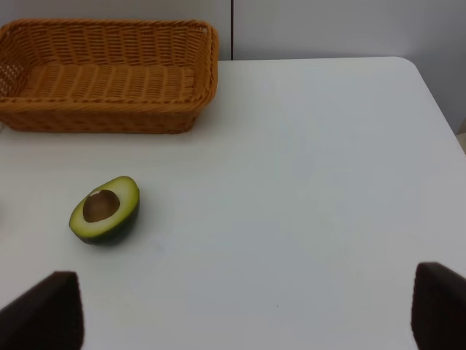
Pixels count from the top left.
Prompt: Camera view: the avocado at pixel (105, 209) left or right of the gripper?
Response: My answer: left.

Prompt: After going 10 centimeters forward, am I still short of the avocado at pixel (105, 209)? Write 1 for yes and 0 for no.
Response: 1

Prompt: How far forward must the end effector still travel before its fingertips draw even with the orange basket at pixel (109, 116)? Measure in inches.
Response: Looks like 16.3 inches.

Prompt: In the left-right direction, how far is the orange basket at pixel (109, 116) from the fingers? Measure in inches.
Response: For the orange basket at pixel (109, 116): 5.4 inches left.

